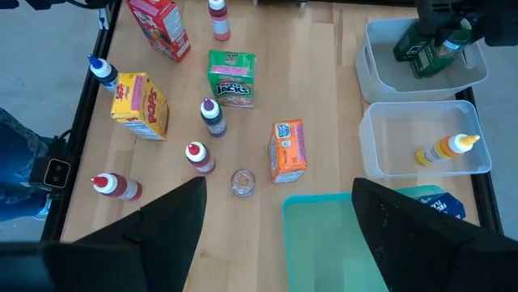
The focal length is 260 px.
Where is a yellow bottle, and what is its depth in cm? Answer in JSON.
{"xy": [454, 145], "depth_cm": 39.6}
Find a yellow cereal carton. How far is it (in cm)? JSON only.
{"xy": [139, 106], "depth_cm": 37.6}
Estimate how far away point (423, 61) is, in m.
0.50
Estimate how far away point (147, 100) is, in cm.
40.4
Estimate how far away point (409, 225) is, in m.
0.07
